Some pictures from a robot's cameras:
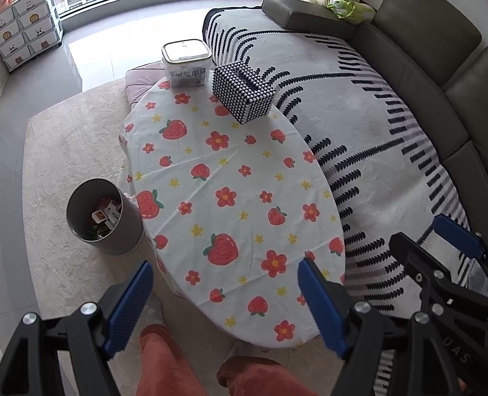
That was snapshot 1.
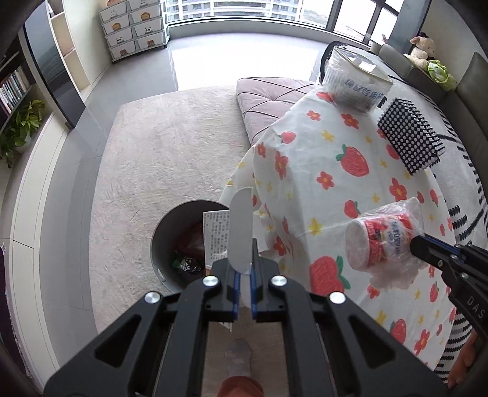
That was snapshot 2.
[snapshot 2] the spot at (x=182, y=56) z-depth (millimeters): 1290
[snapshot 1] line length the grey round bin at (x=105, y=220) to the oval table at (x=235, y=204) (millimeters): 497
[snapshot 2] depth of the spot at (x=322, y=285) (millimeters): 239
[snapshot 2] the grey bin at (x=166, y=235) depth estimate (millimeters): 433
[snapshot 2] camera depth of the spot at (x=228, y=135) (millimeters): 843
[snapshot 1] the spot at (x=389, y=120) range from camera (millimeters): 814
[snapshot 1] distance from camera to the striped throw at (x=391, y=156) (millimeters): 738
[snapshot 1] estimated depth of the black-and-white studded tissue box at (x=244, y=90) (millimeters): 605
